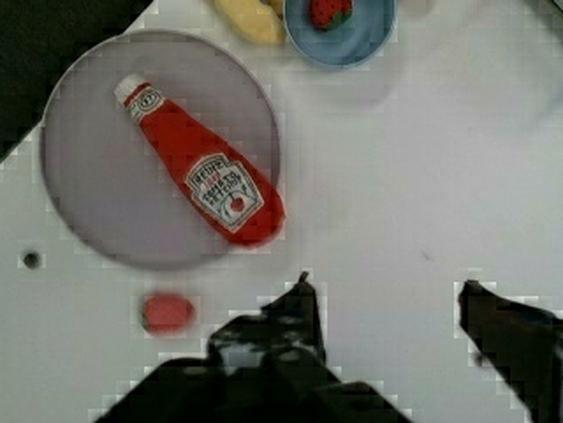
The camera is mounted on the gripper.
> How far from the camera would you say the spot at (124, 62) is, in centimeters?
54.1
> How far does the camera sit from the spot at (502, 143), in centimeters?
58.2
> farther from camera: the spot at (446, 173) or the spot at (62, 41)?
spot at (62, 41)
